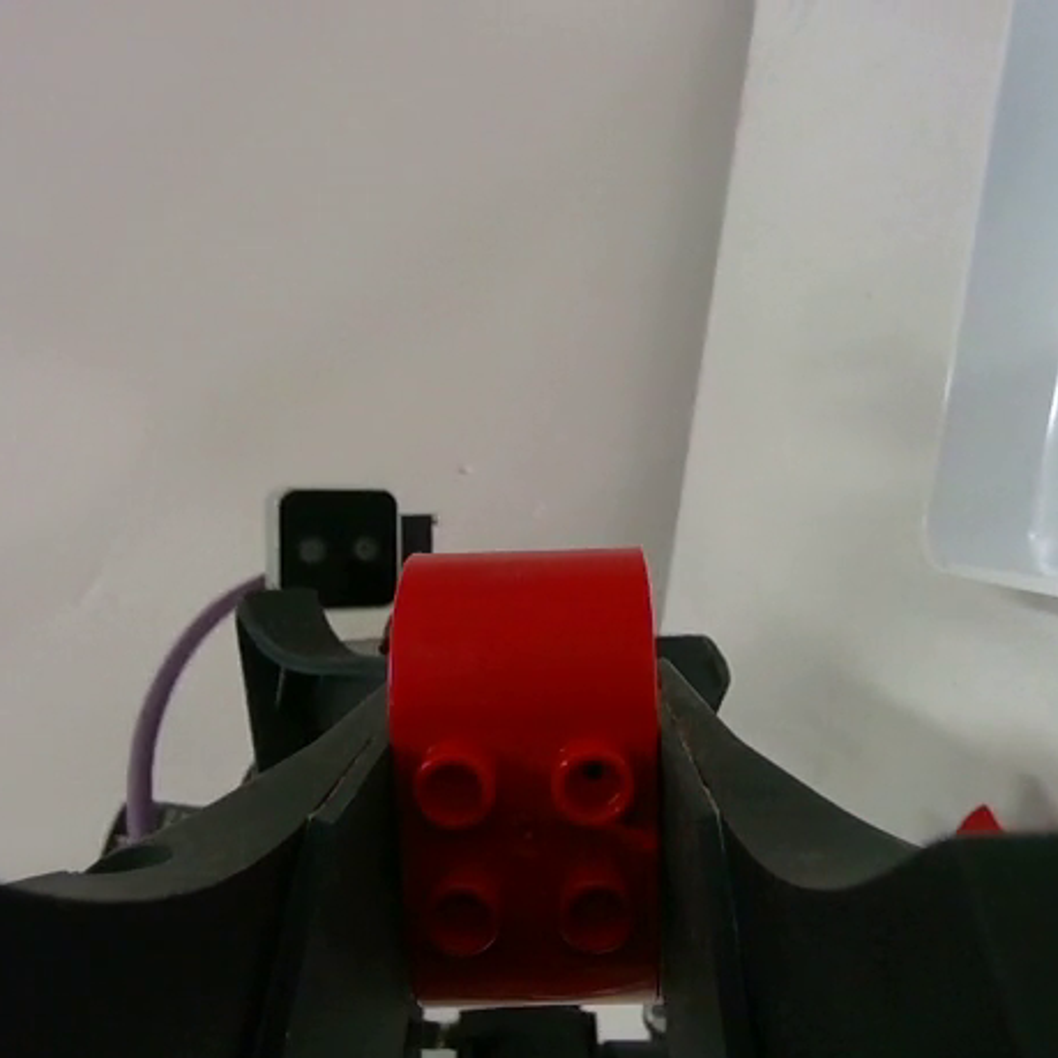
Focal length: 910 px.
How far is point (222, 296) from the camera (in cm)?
68.4
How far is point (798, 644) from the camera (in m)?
0.480
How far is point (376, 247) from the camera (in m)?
0.703
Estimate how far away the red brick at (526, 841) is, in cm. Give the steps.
Real span: about 5.5 cm
Endpoints: (519, 554), (531, 1001)
Apparent span = sqrt((531 - 519)^2 + (1001 - 554)^2) = 447 px
Depth = focal length * real span / apparent span = 910 * 5.5 / 447 = 11.2 cm
